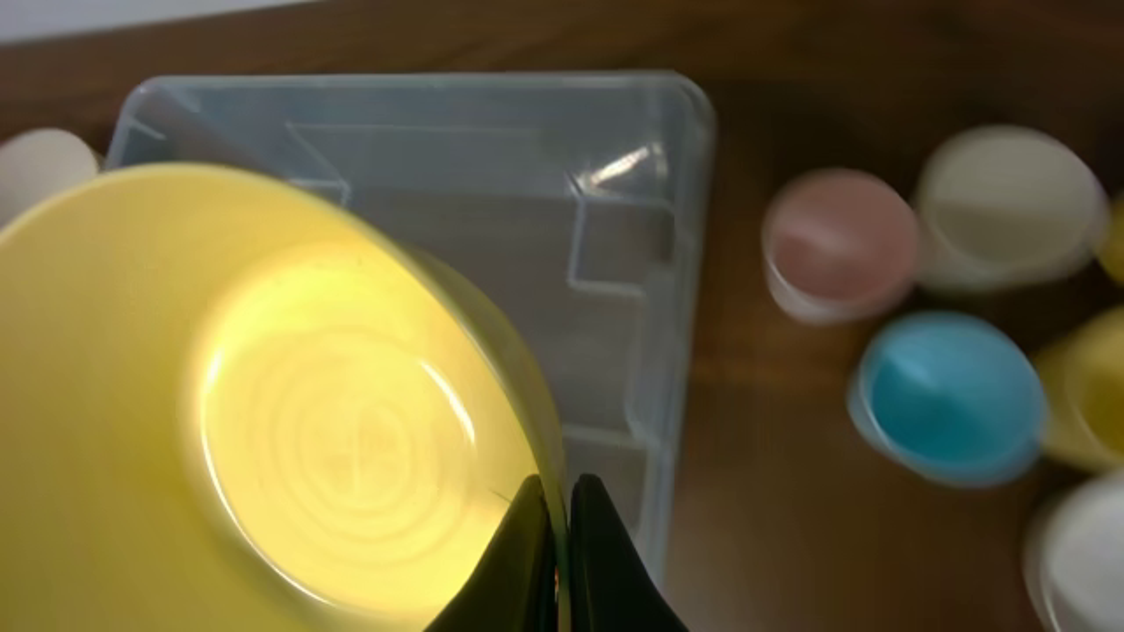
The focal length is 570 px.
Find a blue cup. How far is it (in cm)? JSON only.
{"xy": [945, 397], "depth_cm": 32.0}
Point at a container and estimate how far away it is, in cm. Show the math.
Pixel: (1008, 201)
Opposite edges: (1005, 127), (1016, 285)
Span in pixels = sqrt((1016 - 1005)^2 + (285 - 127)^2) = 158 px
True span: about 8.1 cm
Depth = focal length * true span / span in pixels = 570 * 8.1 / 158 = 29.2 cm
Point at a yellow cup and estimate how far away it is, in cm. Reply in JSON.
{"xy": [1079, 366], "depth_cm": 27.5}
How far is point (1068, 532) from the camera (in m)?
0.32
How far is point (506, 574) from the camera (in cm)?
6.3
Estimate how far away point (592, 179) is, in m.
0.40
